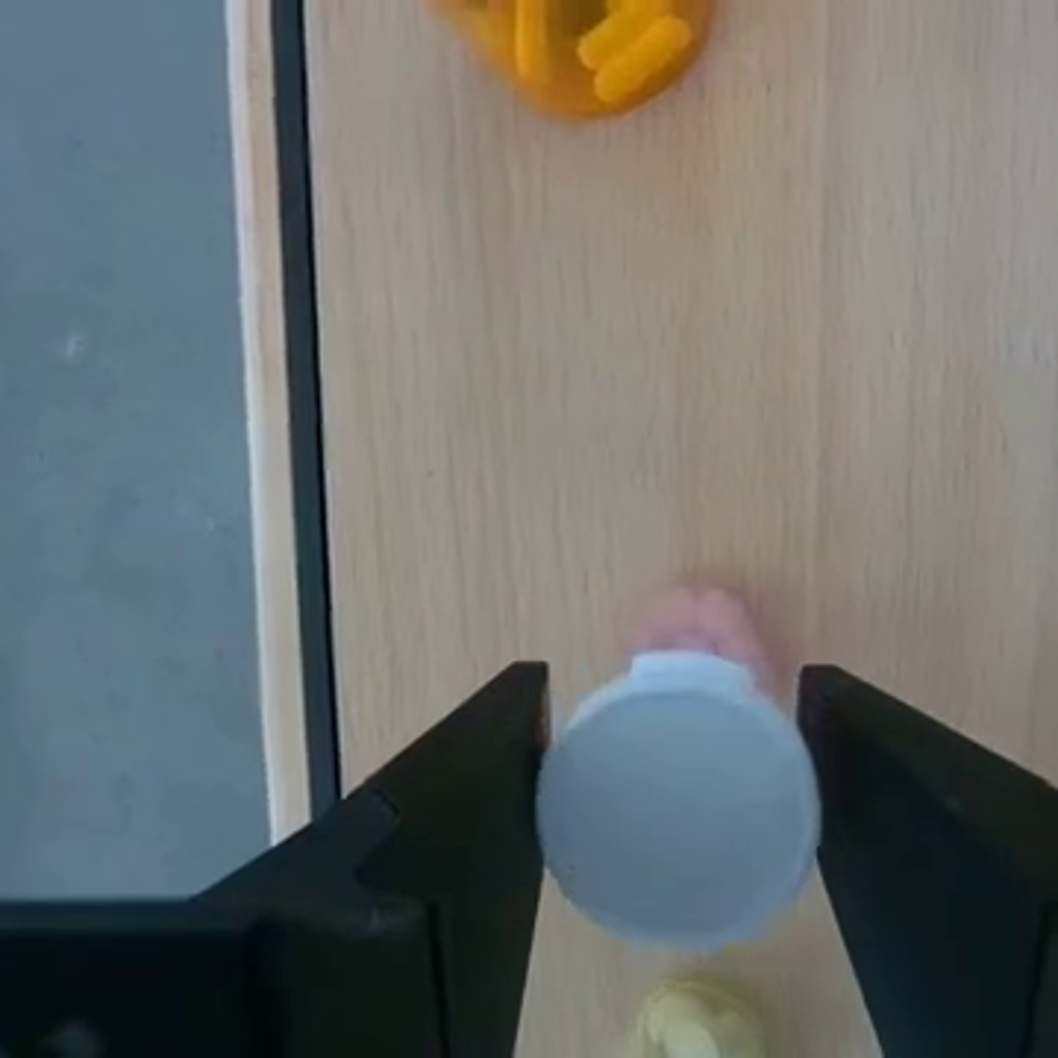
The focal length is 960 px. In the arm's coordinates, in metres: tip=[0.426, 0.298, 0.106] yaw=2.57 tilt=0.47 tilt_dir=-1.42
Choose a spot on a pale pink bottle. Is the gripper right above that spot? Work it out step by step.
Pale pink bottle: at (677, 809)
Spot straight below the gripper: (678, 705)
Gap right in the image ≈ 0.005 m
Gap up in the image ≈ -0.005 m
Image right, in the arm's axes = (cos(yaw), sin(yaw)) = (cos(2.57), sin(2.57)) = (-0.841, 0.541)
Image up, in the arm's axes = (-sin(yaw), cos(yaw)) = (-0.541, -0.841)
Move = gap right × image right + gap up × image up = 0.005 × (-0.841, 0.541) + (-0.005) × (-0.541, -0.841) = (-0.001, 0.007) m
New position = tip + move = (0.426, 0.298) + (-0.001, 0.007) = (0.425, 0.305) m
Length of the move = √((-0.001)² + 0.007²) = 0.007 m
Lined up (within 0.02 m)? 0.007 < 0.02, so yes
